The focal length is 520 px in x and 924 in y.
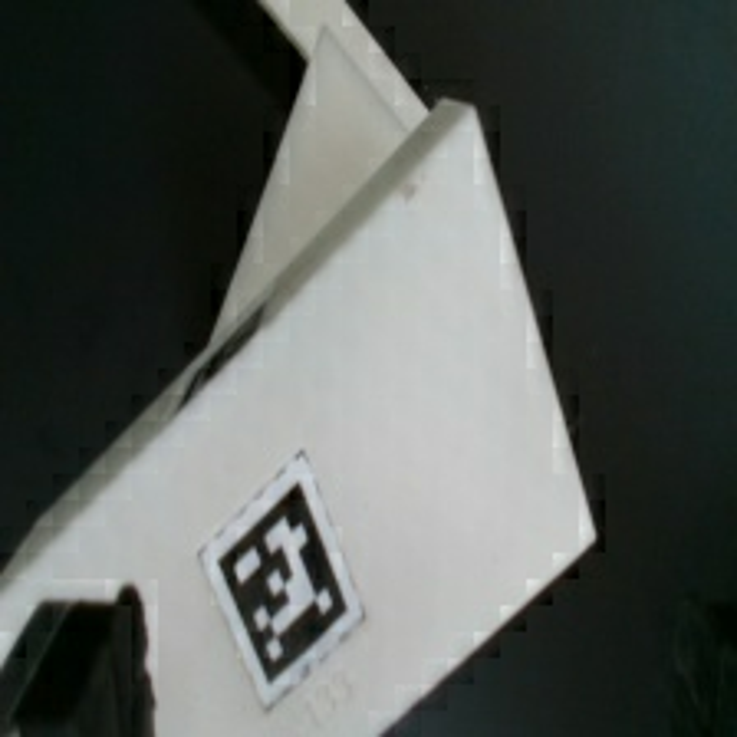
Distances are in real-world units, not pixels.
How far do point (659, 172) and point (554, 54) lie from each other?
7.3 cm

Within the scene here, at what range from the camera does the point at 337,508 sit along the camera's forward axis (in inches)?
4.19

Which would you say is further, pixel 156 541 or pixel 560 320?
pixel 560 320

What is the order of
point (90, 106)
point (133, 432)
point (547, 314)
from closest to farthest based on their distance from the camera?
point (133, 432)
point (90, 106)
point (547, 314)

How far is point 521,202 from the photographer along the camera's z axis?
0.28 meters

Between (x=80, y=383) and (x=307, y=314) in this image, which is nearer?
(x=307, y=314)

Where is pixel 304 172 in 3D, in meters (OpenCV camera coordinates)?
(-0.018, -0.028, 0.136)

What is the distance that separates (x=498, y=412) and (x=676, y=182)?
246 mm

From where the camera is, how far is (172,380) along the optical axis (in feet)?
0.90

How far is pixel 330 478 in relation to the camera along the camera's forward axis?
105 mm

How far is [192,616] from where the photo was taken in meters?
0.11

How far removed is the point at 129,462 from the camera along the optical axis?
0.337ft

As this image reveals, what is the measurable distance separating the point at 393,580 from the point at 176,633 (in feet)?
0.15

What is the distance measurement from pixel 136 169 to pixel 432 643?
0.21 meters

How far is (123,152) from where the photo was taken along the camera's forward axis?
256mm

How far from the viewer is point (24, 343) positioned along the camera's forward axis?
0.858 ft

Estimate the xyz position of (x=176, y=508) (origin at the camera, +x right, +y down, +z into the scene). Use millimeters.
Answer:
(-40, 16, 104)

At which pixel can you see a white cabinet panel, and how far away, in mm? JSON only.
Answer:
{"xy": [396, 396], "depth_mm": 103}
